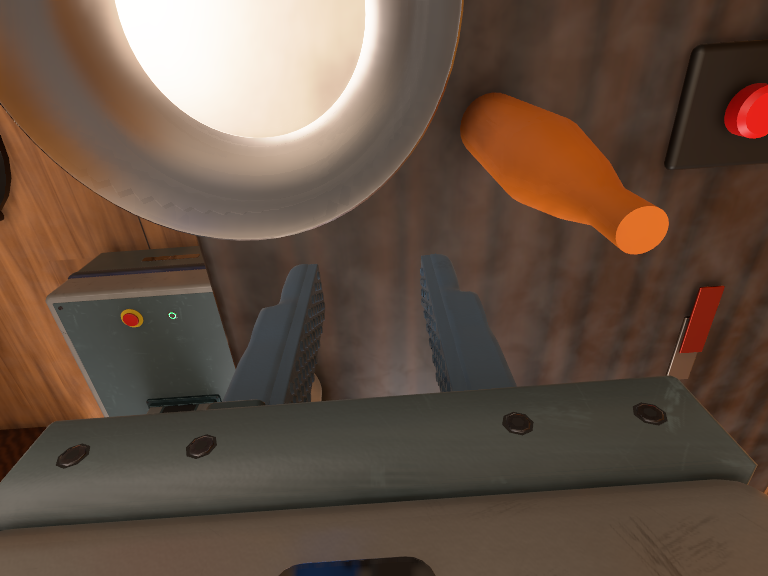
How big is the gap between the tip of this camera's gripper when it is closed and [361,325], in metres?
0.316

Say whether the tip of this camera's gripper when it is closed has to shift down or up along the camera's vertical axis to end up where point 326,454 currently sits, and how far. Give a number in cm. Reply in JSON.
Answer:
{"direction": "down", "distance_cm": 2.7}

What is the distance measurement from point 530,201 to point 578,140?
38 mm

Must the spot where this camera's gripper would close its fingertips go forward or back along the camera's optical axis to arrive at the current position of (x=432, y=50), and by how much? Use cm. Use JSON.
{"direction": "forward", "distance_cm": 12.7}

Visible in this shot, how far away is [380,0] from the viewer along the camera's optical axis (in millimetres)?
320

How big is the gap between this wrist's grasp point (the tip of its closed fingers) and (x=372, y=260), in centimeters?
27.6

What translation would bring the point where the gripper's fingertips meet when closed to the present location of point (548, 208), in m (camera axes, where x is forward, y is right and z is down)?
(0.062, 0.089, -0.039)

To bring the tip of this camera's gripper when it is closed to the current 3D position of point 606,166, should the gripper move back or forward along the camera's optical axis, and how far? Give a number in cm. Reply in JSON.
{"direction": "forward", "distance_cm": 4.0}

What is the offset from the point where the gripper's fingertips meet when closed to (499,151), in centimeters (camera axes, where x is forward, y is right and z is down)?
(10.3, 7.5, -8.1)

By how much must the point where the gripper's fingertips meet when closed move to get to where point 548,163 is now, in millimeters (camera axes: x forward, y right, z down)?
(56, 87, -60)

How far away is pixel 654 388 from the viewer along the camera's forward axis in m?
0.074

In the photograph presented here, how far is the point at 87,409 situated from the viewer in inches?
56.97

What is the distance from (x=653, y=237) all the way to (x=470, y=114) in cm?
22.1

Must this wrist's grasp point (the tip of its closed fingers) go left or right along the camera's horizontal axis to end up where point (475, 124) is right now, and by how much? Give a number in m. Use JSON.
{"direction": "right", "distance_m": 0.073}

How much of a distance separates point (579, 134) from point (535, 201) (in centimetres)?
4.1

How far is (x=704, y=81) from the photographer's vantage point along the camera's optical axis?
0.356 m

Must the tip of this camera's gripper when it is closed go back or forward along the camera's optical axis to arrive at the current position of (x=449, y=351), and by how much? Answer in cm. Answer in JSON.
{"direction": "back", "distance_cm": 5.6}

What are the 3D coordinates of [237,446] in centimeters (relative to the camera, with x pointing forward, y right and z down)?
(7.0, -2.3, 2.5)

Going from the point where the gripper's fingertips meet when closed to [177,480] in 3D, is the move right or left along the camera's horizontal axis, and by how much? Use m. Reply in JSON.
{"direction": "left", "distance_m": 0.026}

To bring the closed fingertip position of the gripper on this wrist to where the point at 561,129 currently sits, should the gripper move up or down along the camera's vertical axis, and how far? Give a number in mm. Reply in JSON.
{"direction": "up", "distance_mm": 83}
